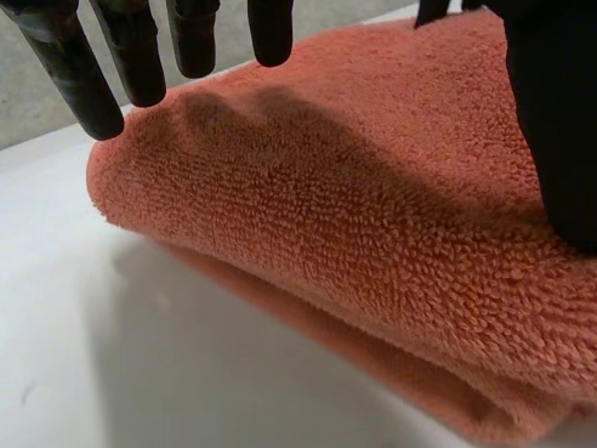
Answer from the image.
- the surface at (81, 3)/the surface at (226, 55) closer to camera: surface at (81, 3)
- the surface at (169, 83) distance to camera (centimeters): 63.4
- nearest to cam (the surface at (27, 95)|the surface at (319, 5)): surface at (27, 95)
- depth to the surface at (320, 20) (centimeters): 70.6
